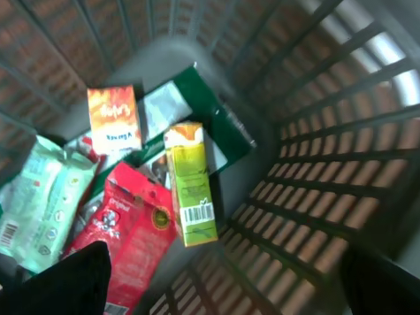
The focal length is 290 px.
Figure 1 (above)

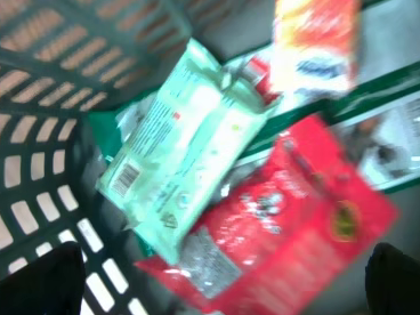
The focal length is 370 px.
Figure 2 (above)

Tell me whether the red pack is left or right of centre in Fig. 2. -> Right
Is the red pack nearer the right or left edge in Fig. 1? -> Left
